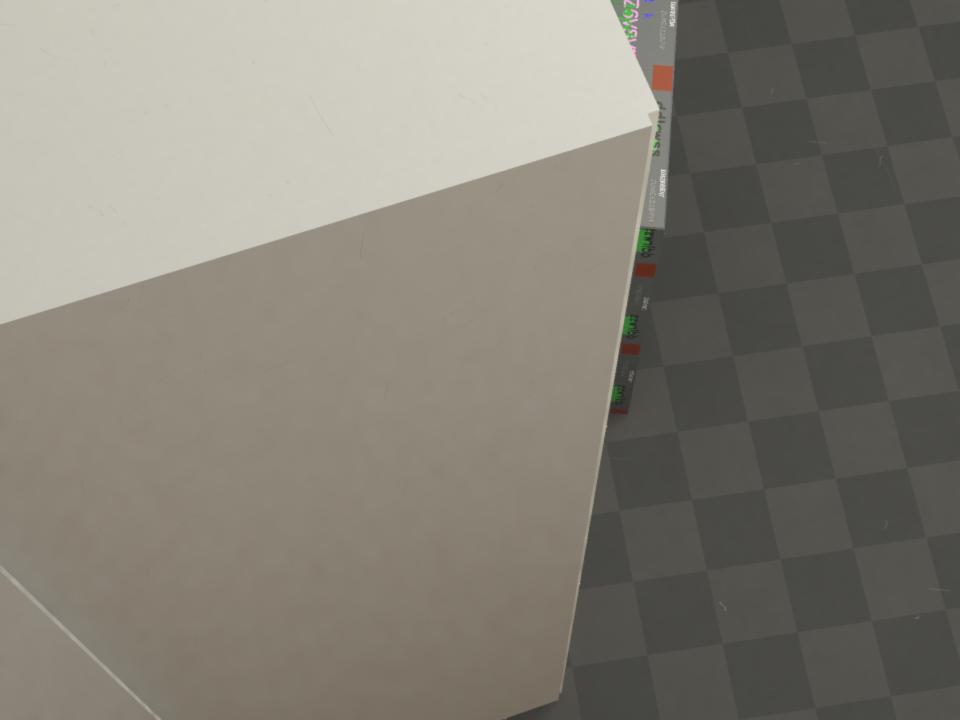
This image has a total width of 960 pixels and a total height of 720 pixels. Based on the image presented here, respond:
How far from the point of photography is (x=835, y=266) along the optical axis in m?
1.175

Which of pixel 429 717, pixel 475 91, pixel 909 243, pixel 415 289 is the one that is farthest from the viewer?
pixel 909 243

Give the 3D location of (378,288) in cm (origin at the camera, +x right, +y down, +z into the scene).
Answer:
(-2.7, -1.9, 42.5)

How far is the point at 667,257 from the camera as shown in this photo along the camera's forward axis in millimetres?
1180

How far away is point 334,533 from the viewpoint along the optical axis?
1.950 feet

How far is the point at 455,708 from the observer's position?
3.159 feet

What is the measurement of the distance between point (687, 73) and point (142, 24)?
2.891 feet

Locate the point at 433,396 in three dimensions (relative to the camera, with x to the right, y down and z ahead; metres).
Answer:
(-0.015, 0.012, 0.506)

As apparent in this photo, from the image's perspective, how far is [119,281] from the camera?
1.247ft

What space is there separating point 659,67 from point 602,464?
315 mm

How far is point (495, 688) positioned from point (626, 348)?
23.4 centimetres

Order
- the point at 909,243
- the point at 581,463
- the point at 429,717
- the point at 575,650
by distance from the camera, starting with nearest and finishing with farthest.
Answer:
the point at 581,463 → the point at 429,717 → the point at 575,650 → the point at 909,243

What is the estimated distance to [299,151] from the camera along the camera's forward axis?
15.53 inches

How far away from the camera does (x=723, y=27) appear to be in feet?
4.135

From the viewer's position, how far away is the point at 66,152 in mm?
395

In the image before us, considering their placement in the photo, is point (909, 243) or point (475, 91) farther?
point (909, 243)

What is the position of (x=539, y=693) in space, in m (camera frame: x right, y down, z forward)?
(0.038, 0.212, 1.009)

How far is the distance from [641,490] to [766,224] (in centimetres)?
23.3

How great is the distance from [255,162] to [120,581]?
0.224 metres

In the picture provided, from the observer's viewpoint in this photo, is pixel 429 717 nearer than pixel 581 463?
No

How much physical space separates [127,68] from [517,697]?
66.7cm

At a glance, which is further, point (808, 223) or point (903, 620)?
point (808, 223)

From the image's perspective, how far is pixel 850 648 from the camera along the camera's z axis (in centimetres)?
106.2
